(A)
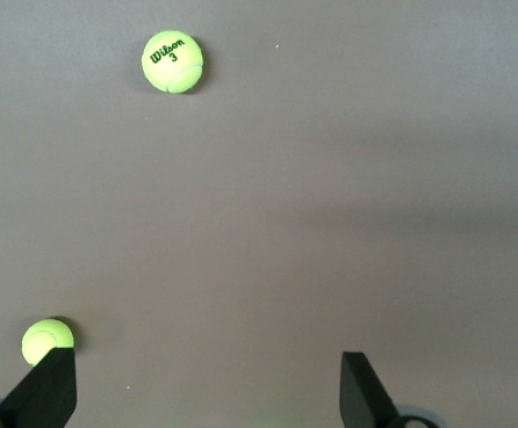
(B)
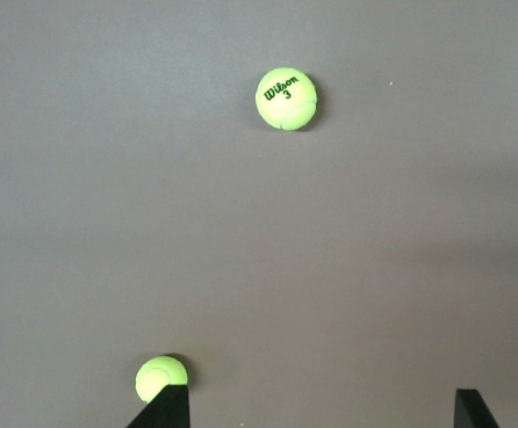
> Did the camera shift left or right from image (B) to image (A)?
right
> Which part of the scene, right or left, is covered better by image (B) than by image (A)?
left
